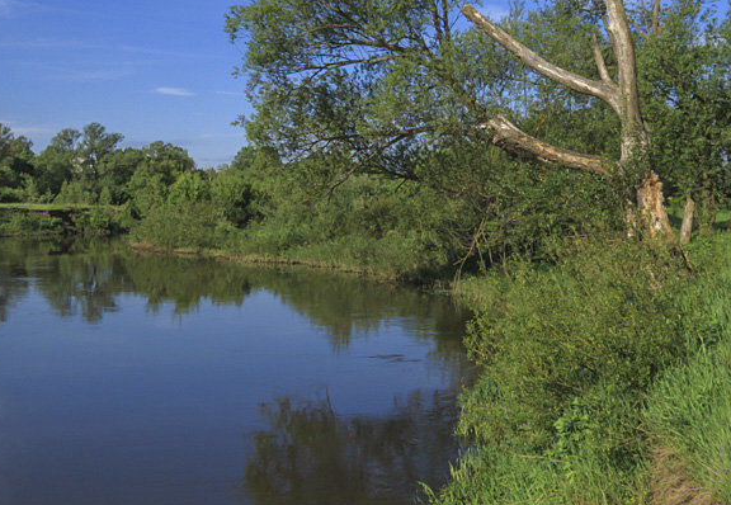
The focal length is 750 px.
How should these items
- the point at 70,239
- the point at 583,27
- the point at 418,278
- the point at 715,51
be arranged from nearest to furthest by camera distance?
the point at 715,51, the point at 583,27, the point at 418,278, the point at 70,239

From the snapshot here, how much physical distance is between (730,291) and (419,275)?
24.9m

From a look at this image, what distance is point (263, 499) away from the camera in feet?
36.0

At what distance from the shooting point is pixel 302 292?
32986 millimetres

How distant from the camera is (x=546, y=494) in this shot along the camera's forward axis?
26.0ft

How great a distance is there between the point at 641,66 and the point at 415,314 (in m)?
11.7

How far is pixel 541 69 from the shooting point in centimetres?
1289

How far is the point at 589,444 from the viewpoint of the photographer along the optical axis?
7.85 metres

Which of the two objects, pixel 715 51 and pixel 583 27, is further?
pixel 583 27

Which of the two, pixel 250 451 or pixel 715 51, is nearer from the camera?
pixel 250 451

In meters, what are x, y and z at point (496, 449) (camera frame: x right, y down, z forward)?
(1.69, 2.52, 10.01)

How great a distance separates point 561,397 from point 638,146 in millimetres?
5203

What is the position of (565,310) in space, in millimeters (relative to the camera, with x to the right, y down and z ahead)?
(2205, 613, 8426)

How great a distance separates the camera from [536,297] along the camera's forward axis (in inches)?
346

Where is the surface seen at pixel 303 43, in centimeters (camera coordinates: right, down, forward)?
(-162, -552, 1916)

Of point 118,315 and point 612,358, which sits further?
point 118,315

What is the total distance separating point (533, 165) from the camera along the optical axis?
23595 mm

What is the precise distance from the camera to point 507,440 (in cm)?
980

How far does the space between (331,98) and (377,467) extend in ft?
36.1

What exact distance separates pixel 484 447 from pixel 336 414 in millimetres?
4443

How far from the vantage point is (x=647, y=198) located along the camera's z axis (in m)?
11.9

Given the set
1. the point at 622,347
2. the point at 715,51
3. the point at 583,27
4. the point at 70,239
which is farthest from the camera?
the point at 70,239

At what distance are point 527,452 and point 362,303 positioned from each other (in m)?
20.4
